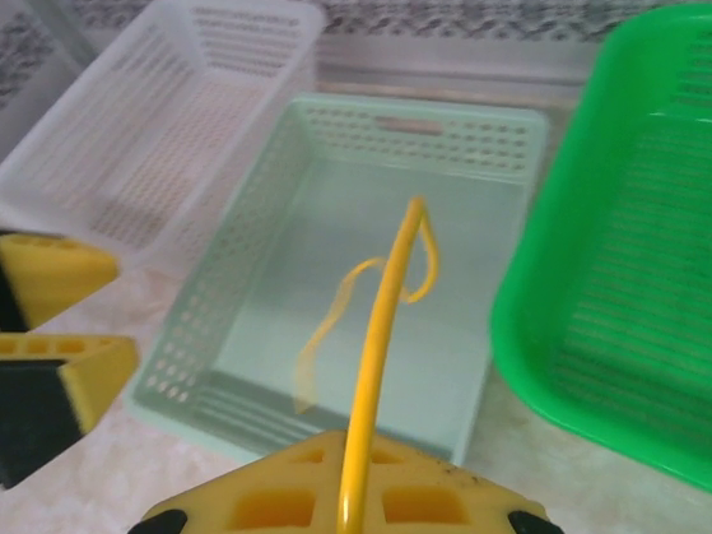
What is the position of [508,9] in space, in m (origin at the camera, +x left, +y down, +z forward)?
(-0.156, -0.263, 0.511)

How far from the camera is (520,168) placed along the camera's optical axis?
1.550 feet

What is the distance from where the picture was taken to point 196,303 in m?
0.43

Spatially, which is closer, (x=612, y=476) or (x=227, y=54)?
(x=612, y=476)

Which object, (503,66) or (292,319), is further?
(503,66)

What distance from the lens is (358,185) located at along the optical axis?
53.1cm

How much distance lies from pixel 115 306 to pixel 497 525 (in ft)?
1.79

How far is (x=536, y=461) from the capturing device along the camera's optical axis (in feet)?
1.21

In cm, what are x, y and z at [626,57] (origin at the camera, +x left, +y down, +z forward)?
(-22.7, -17.6, 42.1)

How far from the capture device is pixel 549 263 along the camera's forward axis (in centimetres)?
36.5

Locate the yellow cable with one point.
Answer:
(378, 363)

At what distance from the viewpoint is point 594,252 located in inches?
16.95

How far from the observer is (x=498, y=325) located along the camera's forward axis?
32.4cm

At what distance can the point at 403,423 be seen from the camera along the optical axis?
0.40 metres

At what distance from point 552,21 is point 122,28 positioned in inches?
23.84

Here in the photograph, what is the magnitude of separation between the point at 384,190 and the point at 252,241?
14.4cm

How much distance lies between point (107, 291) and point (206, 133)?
0.745ft

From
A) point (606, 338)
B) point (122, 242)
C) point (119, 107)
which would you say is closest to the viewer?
point (606, 338)
